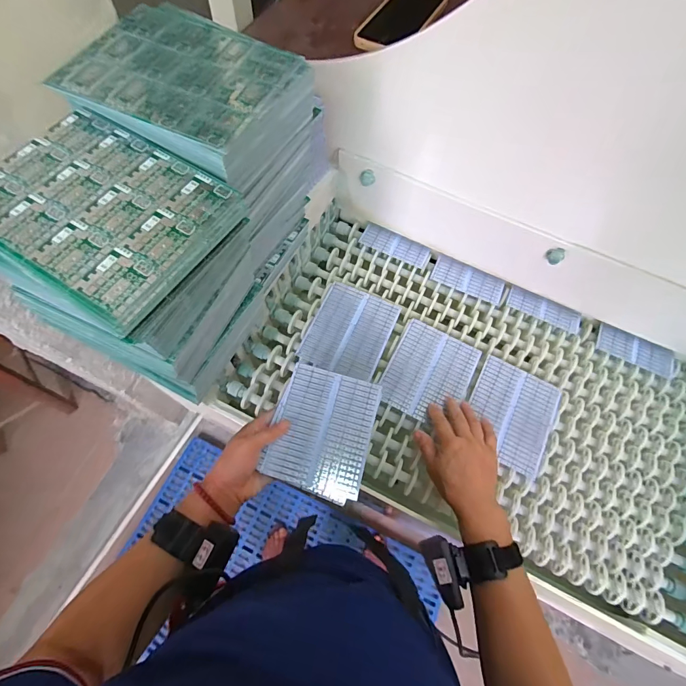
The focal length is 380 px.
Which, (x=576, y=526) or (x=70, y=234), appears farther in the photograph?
(x=576, y=526)

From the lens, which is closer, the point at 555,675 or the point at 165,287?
the point at 165,287

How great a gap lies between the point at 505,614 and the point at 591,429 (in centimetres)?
30.9

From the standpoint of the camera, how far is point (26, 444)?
1291 millimetres

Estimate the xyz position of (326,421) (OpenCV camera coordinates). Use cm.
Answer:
(-2.1, 10.0, 48.2)

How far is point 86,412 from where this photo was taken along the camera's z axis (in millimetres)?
1340

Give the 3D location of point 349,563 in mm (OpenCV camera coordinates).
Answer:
(8, 262, 451)

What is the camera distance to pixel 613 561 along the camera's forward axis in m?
0.503

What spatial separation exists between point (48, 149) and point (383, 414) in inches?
18.38

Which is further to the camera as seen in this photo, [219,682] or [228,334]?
[228,334]

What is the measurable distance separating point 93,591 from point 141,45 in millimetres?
519

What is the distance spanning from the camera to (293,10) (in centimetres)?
55.3

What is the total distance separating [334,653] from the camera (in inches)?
10.14

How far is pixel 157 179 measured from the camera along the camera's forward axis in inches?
12.36

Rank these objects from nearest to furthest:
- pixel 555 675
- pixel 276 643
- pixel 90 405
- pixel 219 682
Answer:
pixel 219 682 < pixel 276 643 < pixel 555 675 < pixel 90 405

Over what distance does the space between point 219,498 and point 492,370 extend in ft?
1.382

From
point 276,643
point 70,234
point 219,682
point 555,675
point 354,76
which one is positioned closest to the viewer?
point 219,682

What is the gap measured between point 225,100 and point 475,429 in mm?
461

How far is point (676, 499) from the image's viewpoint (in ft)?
1.738

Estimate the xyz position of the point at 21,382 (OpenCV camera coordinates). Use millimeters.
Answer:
(-1037, 128, 1223)

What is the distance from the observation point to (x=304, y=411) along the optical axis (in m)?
0.484

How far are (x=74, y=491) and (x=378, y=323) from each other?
1.287 meters

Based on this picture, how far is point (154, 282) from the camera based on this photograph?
276 millimetres
